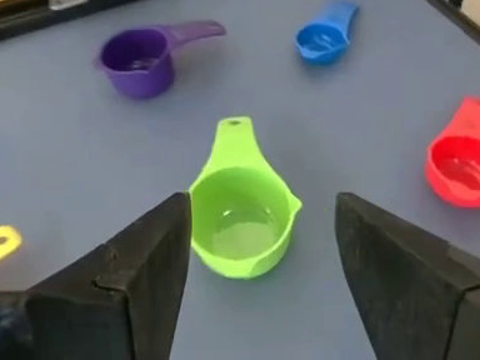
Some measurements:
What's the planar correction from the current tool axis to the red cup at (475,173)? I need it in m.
right: 0.190 meters; down: 0.081 meters
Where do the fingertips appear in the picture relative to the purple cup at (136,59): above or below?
below
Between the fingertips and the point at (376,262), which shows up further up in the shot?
the fingertips
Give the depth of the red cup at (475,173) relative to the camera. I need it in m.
roughly 0.325 meters
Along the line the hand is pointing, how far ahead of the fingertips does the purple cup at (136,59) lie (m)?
roughly 0.373 meters
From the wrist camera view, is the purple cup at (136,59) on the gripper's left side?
yep
